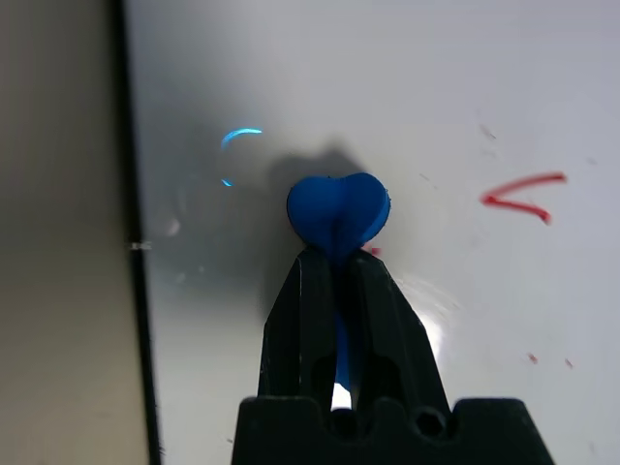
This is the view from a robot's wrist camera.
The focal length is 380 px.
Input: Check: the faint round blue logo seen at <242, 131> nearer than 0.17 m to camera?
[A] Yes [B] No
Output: [A]
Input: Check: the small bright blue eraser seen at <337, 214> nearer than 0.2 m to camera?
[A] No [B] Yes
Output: [B]
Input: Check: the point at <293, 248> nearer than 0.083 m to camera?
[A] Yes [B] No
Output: [B]
